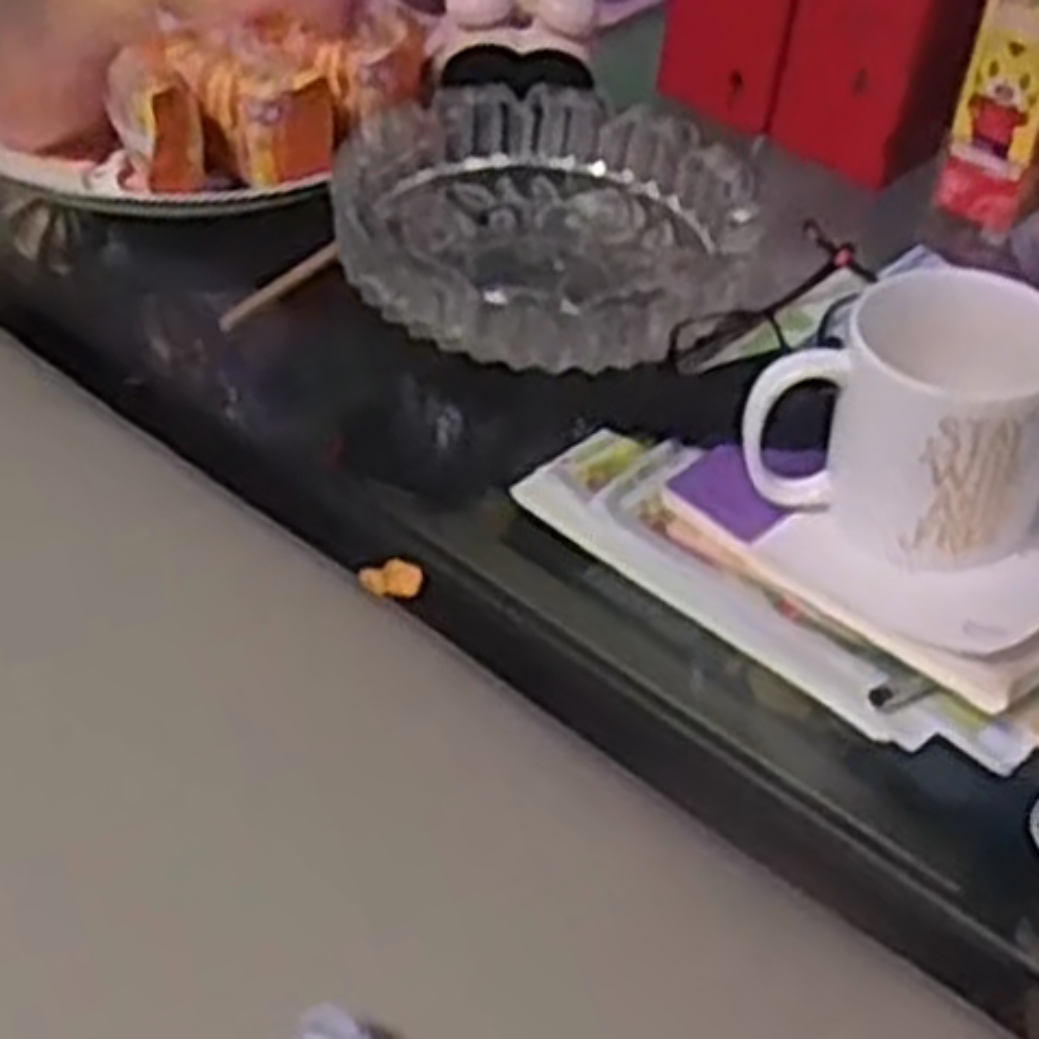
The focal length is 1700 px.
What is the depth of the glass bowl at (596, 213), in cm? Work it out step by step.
Edges: (332, 228), (807, 247)
Actual size ≈ 25.2 cm
Apparent size = √((807 - 332)² + (247 - 228)²) = 475 px
Distance from the camera = focal length × actual size / apparent size = 1700 × 25.2 / 475 = 90.2 cm
